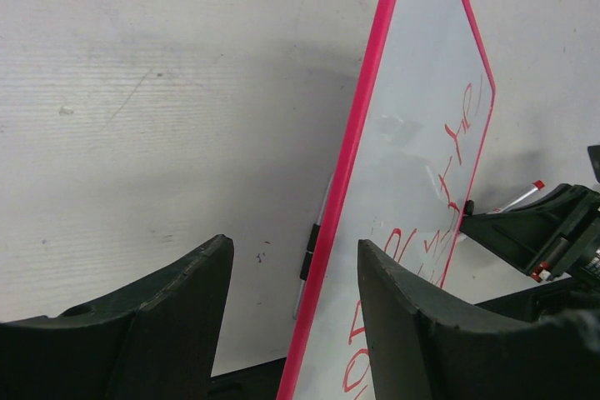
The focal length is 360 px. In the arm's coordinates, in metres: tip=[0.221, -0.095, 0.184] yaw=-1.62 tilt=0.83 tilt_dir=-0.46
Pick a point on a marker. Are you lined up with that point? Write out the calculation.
Marker: at (531, 189)
Where the gripper would land if lowered vertically: (218, 196)
Gap right in the picture ≈ 0.393 m
Gap up in the picture ≈ -0.009 m
Picture right, in the arm's axes = (cos(yaw), sin(yaw)) = (cos(-1.62), sin(-1.62)) = (-0.049, -0.999)
Picture up, in the arm's axes = (-sin(yaw), cos(yaw)) = (0.999, -0.049)
Move = gap right * picture right + gap up * picture up = 0.393 * (-0.049, -0.999) + (-0.009) * (0.999, -0.049) = (-0.028, -0.392) m
Target = tip + move = (0.221, -0.095) + (-0.028, -0.392) = (0.193, -0.487) m
Distance to move = sqrt((-0.028)^2 + (-0.392)^2) = 0.393 m
Lined up (within 0.02 m)? 0.393 >= 0.02, so no
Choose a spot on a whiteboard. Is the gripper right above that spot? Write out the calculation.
Whiteboard: at (425, 91)
Where the gripper would land if lowered vertically: (218, 196)
Gap right in the picture ≈ 0.097 m
Gap up in the picture ≈ 0.073 m
Picture right, in the arm's axes = (cos(yaw), sin(yaw)) = (cos(-1.62), sin(-1.62)) = (-0.049, -0.999)
Picture up, in the arm's axes = (-sin(yaw), cos(yaw)) = (0.999, -0.049)
Move = gap right * picture right + gap up * picture up = 0.097 * (-0.049, -0.999) + 0.073 * (0.999, -0.049) = (0.068, -0.100) m
Target = tip + move = (0.221, -0.095) + (0.068, -0.100) = (0.289, -0.195) m
Distance to move = sqrt(0.068^2 + (-0.100)^2) = 0.121 m
Lined up (within 0.02 m)? 0.121 >= 0.02, so no
